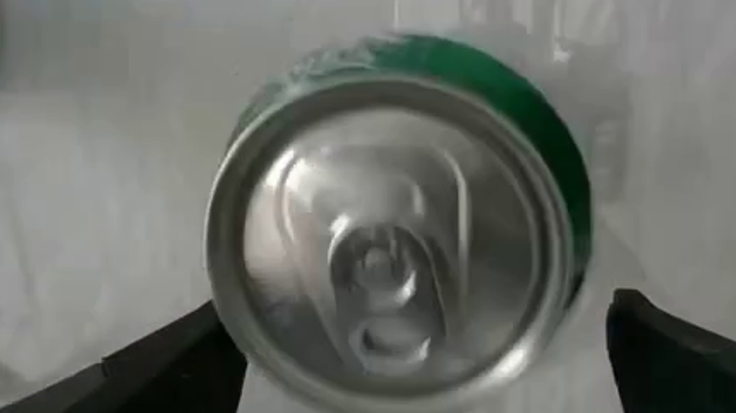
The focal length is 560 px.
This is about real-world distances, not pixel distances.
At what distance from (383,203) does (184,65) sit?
15.4cm

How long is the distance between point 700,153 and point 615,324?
113 mm

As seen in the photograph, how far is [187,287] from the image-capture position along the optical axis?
230mm

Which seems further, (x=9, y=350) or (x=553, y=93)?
(x=9, y=350)

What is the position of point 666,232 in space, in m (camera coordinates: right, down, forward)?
(0.104, 0.009, 0.191)

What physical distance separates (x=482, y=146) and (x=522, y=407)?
0.170 metres

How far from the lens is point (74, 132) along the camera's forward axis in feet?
0.727

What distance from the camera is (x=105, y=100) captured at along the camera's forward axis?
0.216m

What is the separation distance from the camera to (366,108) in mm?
79

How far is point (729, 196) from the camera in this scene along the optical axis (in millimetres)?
184

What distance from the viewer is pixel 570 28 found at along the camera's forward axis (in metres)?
0.181

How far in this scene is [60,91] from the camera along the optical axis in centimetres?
21.8

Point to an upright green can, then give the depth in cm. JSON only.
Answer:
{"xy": [393, 228], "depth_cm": 8.0}

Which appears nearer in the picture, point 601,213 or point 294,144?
point 294,144

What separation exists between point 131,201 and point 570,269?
0.189 metres

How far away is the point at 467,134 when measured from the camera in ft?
0.259

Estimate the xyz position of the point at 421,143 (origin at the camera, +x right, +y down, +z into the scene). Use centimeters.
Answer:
(0.8, -0.9, 7.9)

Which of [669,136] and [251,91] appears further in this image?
[251,91]
